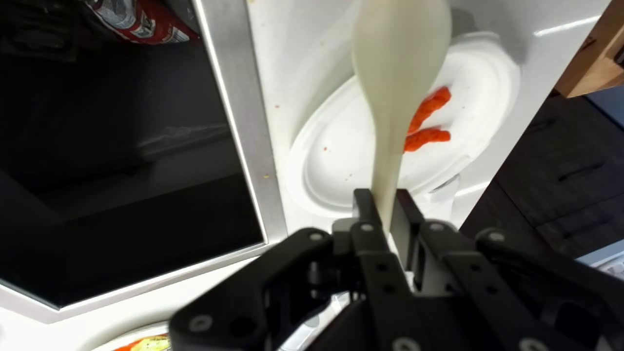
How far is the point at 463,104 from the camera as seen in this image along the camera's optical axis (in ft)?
0.737

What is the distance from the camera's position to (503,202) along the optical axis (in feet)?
4.651

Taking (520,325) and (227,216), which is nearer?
(520,325)

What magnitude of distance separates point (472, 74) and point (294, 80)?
10.5cm

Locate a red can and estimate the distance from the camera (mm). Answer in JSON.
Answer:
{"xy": [151, 22], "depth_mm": 375}

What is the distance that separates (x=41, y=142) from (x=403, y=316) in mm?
454

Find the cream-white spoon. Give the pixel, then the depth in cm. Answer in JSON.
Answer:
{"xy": [397, 58], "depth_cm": 13.8}

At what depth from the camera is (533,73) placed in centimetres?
22.5

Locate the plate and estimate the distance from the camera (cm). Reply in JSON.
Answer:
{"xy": [299, 165], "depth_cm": 19.4}

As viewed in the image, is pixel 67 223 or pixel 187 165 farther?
pixel 187 165

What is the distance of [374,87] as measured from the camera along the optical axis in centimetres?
14.4

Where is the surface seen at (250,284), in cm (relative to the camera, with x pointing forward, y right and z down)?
(9.7, -1.7, 2.9)

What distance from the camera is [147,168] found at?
0.425 meters

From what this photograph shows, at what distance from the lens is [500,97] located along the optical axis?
21.2cm

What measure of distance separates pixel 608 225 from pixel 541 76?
1483 millimetres

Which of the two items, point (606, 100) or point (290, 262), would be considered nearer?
point (290, 262)

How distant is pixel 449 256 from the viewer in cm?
10.3

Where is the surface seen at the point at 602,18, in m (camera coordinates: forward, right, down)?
(0.311, 0.250, -0.138)

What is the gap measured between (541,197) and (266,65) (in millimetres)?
1556

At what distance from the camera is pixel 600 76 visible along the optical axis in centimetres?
34.3
